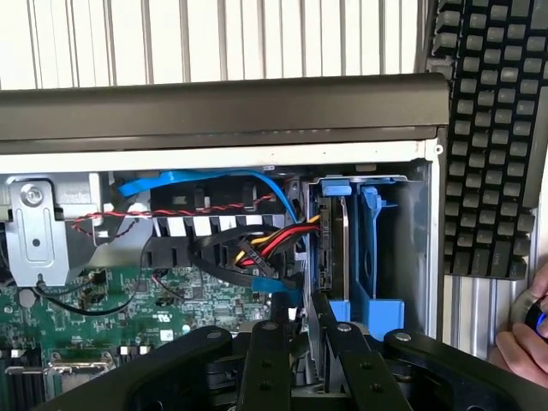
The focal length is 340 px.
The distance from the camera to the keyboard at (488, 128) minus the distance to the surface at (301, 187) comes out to 3.1 in.
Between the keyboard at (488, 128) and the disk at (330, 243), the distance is 8.9 in.
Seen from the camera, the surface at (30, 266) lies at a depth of 10.6 in.
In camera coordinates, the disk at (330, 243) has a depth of 8.2 in.
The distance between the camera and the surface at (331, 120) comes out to 7.1 in.
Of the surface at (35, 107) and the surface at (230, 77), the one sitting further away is the surface at (230, 77).
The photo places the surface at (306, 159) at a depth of 7.3 in.
